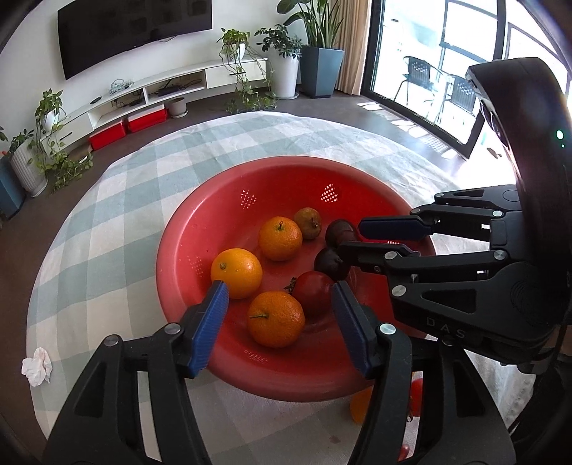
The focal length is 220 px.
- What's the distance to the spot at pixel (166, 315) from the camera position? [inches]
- Depth: 4.0 inches.
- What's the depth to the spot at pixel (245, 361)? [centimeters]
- 9.3 centimeters from the camera.
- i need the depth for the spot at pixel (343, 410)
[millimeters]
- The depth is 113 millimeters.
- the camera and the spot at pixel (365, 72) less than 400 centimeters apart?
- Yes
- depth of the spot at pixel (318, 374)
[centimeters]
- Close to 8.8 centimeters.
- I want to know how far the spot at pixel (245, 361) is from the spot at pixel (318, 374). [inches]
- Straight line: 1.4 inches.
